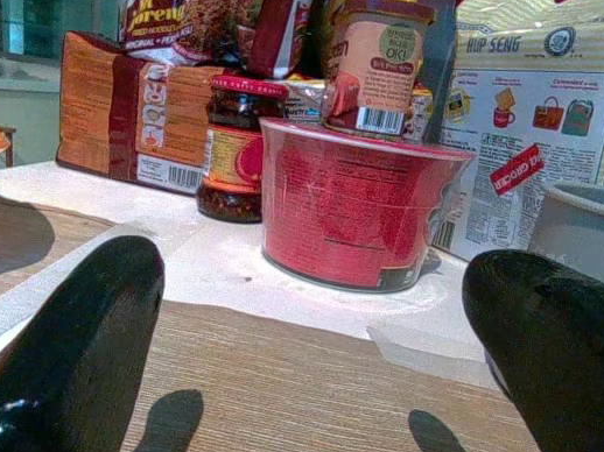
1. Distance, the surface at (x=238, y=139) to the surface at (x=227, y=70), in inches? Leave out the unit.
3.1
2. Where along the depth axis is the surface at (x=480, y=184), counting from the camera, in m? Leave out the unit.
0.333
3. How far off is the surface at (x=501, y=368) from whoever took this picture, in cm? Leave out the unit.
9.8
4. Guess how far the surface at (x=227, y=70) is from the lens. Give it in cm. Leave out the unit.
38.2
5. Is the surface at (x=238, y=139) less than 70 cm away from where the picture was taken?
Yes.
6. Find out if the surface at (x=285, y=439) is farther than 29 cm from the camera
No.
